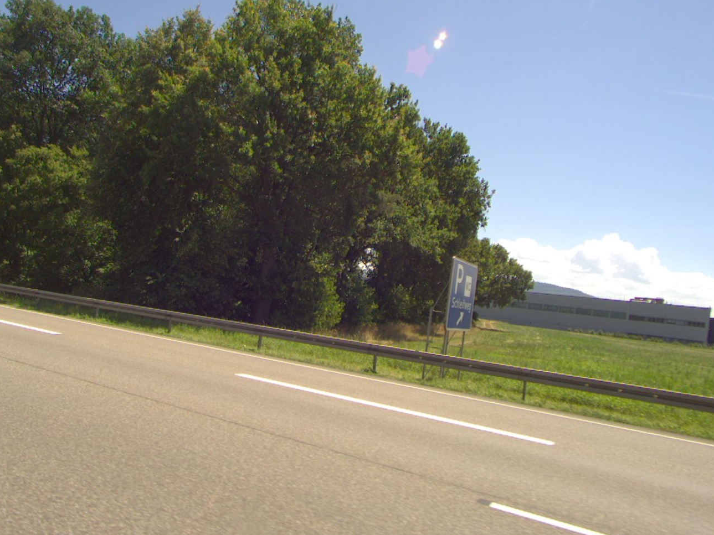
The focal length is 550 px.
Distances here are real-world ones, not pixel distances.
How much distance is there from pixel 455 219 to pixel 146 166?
3065 cm

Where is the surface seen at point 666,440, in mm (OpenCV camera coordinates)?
(5612, 3063, 10494)

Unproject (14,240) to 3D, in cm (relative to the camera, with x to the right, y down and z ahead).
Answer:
(-2371, -182, 3579)

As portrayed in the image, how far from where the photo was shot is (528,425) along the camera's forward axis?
989cm

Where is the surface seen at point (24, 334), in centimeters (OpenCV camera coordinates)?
(-817, 156, 1259)

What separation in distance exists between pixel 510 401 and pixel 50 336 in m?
11.4

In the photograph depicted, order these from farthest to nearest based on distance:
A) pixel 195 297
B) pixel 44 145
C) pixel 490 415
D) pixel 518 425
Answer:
1. pixel 44 145
2. pixel 195 297
3. pixel 490 415
4. pixel 518 425

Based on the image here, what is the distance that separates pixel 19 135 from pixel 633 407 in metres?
38.1

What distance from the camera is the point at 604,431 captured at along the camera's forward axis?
10487mm

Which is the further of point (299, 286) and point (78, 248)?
point (78, 248)

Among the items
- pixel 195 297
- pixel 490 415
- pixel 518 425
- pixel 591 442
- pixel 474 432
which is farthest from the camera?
pixel 195 297

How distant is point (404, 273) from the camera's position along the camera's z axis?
61.8 metres

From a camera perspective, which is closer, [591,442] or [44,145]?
[591,442]

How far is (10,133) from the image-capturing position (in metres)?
35.2

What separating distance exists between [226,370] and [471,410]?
5.01 metres

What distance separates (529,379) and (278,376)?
6.19 metres

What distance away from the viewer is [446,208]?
49.6 metres

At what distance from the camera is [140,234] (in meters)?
27.6

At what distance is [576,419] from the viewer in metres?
11.7

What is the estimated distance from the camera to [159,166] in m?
28.5

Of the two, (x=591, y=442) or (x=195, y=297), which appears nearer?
(x=591, y=442)

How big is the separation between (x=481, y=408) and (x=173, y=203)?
21.1 meters

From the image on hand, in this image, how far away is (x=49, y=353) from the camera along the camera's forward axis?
10.0m
